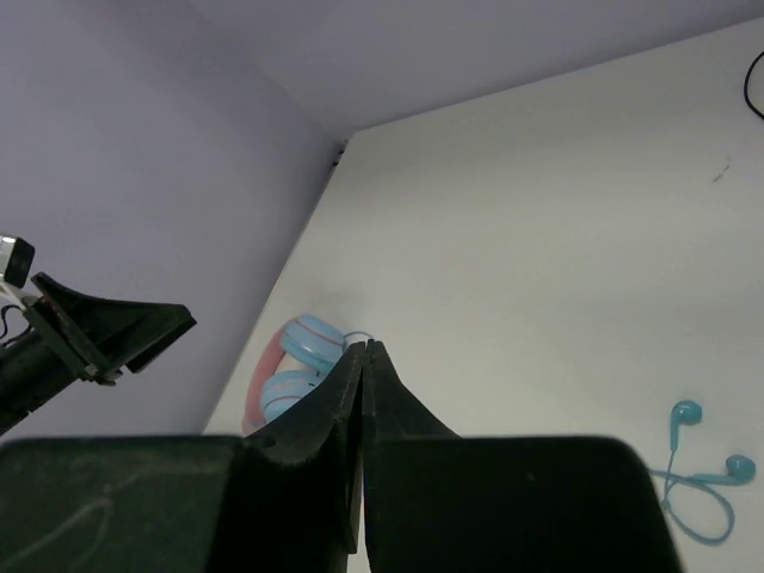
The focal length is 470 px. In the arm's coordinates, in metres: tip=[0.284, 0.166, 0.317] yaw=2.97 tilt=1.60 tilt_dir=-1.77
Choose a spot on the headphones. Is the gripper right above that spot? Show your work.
Headphones: at (685, 412)
Spot straight below the gripper: (653, 540)
Offset right in the image ≈ 0.053 m
Offset up in the image ≈ 0.075 m
Image right, in the arm's axes = (cos(yaw), sin(yaw)) = (cos(2.97), sin(2.97)) = (-0.985, 0.171)
Image up, in the arm's axes = (-sin(yaw), cos(yaw)) = (-0.171, -0.985)
Move = offset right × image right + offset up × image up = 0.053 × (-0.985, 0.171) + 0.075 × (-0.171, -0.985) = (-0.065, -0.065) m
New position = tip + move = (0.284, 0.166) + (-0.065, -0.065) = (0.219, 0.101) m
Length of the move = √((-0.065)² + (-0.065)²) = 0.092 m
Lined up (within 0.02 m)? 0.092 ≥ 0.02, so no
